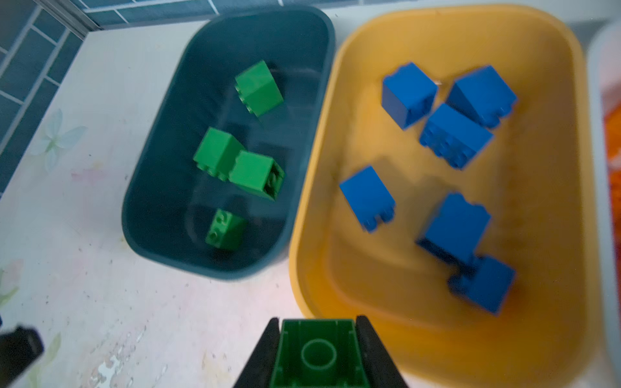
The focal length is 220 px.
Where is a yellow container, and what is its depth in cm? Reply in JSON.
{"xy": [356, 272], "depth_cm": 19.8}
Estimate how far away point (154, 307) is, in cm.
23.9
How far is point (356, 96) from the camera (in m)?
0.222
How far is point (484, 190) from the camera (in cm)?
19.3
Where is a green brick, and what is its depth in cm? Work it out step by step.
Position in the image: (218, 150)
Opposite edges: (207, 172), (229, 133)
Size in the image = √((229 - 207)² + (172 - 133)²) = 45 px
Real size ≈ 4.5 cm
Depth = focal length · real size / size in the image = 220 · 4.5 / 45 = 22.0 cm
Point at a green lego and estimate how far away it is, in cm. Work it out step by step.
Position in the image: (255, 85)
Opposite edges: (241, 99), (274, 80)
Size in the image = √((274 - 241)² + (99 - 80)²) = 38 px
Real size ≈ 4.2 cm
Depth = focal length · real size / size in the image = 220 · 4.2 / 38 = 24.3 cm
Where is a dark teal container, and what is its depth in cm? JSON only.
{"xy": [173, 197], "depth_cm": 23.2}
